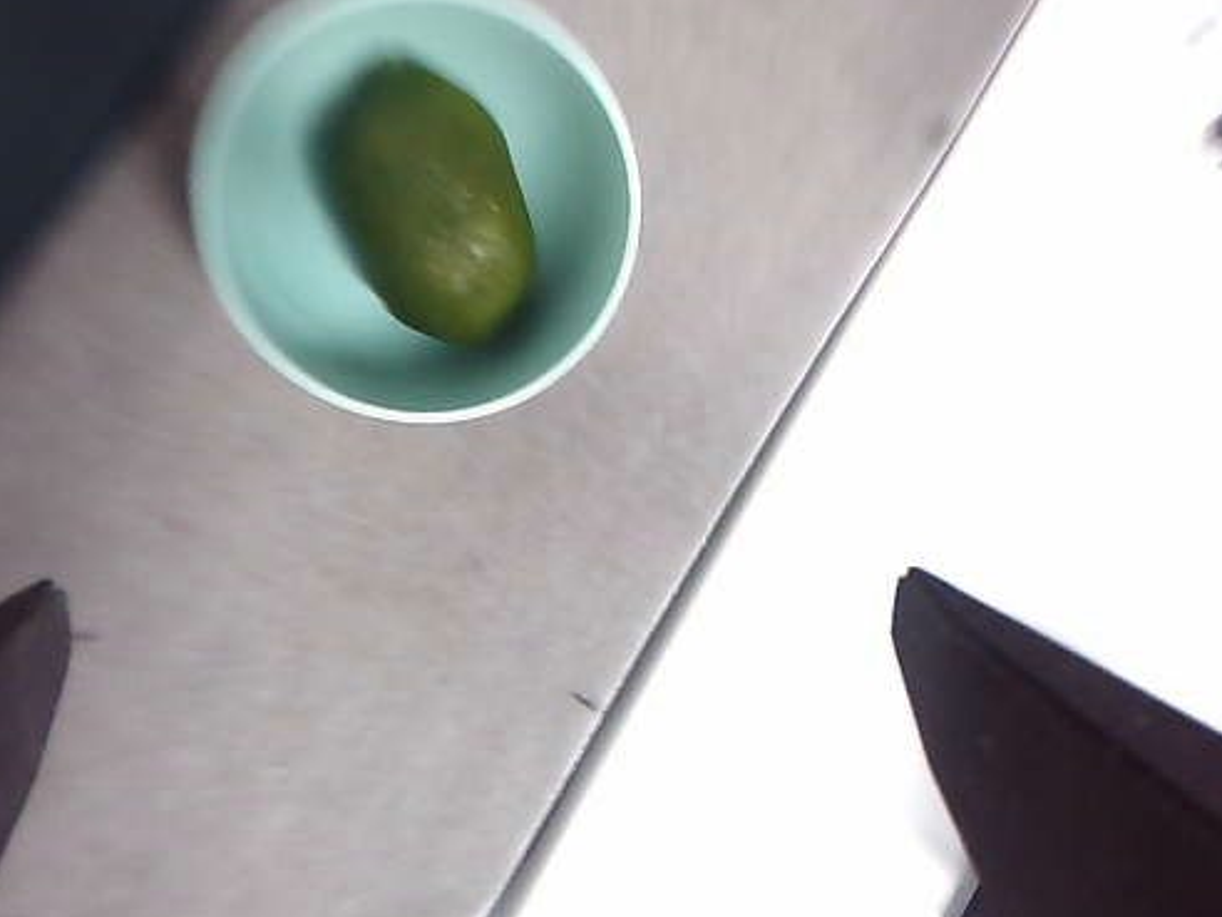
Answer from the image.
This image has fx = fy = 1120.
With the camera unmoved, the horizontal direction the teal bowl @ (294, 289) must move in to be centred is right.
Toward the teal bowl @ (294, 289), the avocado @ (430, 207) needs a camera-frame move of 4 cm to the left, 2 cm down and 3 cm forward.
